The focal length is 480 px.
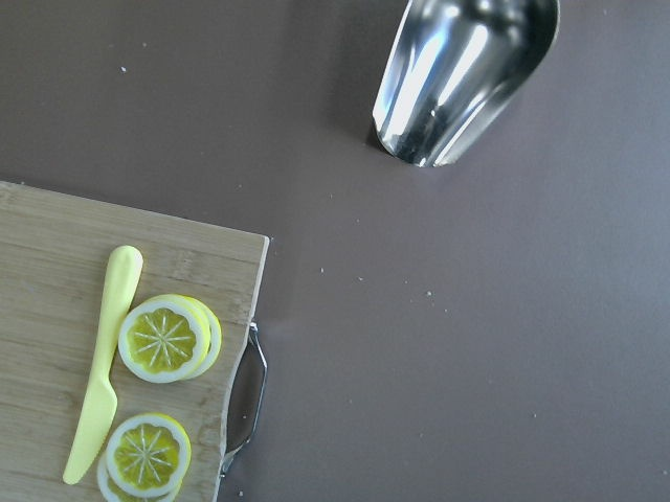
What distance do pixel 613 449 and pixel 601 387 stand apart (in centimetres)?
4.8

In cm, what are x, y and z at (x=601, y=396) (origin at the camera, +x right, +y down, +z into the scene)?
(19.9, 11.1, 36.3)

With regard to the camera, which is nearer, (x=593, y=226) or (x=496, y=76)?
(x=496, y=76)

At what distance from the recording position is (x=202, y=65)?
0.354m

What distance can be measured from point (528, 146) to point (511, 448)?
22.6cm

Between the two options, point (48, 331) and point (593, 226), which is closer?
point (48, 331)

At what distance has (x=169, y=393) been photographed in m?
0.340

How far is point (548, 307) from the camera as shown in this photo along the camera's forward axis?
1.185 ft

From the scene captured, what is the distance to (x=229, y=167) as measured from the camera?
35.5 centimetres

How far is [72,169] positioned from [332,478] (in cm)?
29.8

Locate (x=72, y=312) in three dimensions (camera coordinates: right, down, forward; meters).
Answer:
(-0.184, 0.044, 0.338)

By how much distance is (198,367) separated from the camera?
333 millimetres

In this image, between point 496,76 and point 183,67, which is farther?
point 183,67

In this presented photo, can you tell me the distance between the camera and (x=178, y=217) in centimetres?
34.2

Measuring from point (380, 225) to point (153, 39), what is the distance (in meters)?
0.215

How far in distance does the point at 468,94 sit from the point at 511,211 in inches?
3.61

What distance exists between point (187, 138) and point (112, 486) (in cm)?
25.2

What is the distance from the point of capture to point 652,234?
0.361 meters

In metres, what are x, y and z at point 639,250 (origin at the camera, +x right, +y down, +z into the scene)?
(0.226, 0.001, 0.361)

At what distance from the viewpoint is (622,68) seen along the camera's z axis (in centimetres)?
35.8

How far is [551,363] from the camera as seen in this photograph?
36.2 cm
